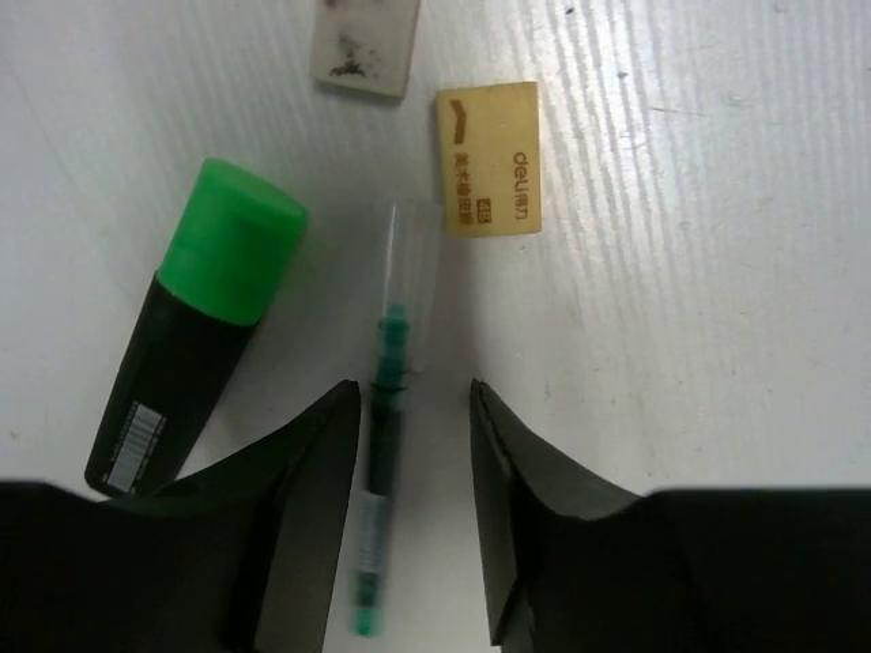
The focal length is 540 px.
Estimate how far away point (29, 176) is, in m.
0.134
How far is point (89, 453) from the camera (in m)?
0.163
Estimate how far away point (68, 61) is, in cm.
12.4
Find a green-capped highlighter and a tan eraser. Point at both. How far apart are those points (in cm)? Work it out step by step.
Green-capped highlighter: at (240, 230), depth ≈ 12.1 cm
Tan eraser: at (487, 123), depth ≈ 11.5 cm
Offset in the image plane ≈ 6.0 cm
Depth offset = 12.1 − 11.5 = 0.6 cm
Total distance = √(offset in the image plane² + depth offset²) = √(6.0² + 0.6²) = 6.0 cm
